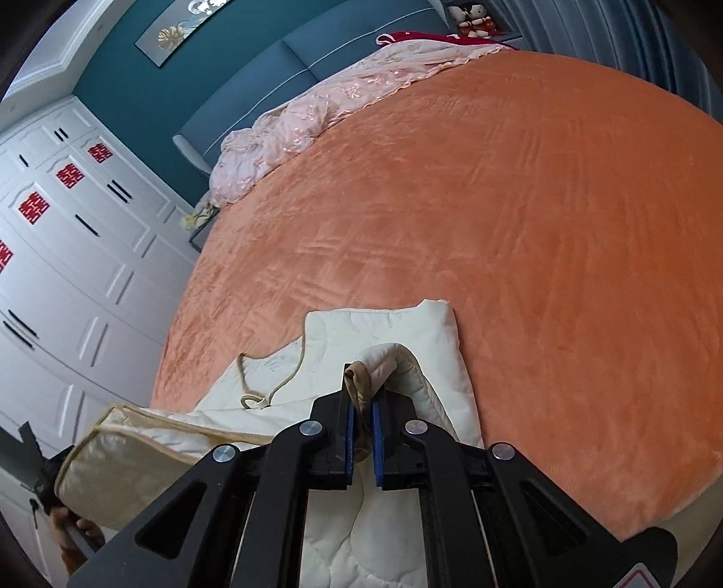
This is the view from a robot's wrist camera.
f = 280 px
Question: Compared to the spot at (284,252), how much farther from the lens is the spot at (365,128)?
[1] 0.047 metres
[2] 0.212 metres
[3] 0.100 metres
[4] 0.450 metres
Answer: 2

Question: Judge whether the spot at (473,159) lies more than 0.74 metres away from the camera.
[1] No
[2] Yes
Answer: 1

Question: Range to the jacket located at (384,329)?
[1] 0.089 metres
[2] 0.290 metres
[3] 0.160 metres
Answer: 2

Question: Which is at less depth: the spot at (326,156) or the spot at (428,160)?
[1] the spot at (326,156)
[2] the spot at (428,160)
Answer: 2

